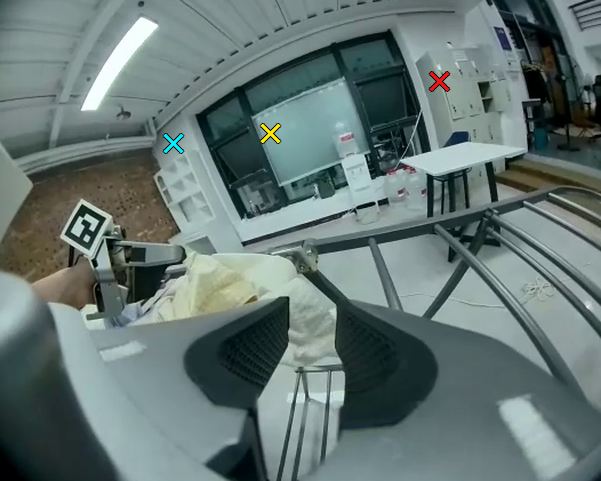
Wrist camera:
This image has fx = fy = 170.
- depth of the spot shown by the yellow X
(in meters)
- 2.45 m
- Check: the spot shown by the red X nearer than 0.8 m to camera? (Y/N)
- N
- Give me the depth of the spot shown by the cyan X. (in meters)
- 2.43 m
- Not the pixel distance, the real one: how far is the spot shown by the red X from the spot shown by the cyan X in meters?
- 4.15 m
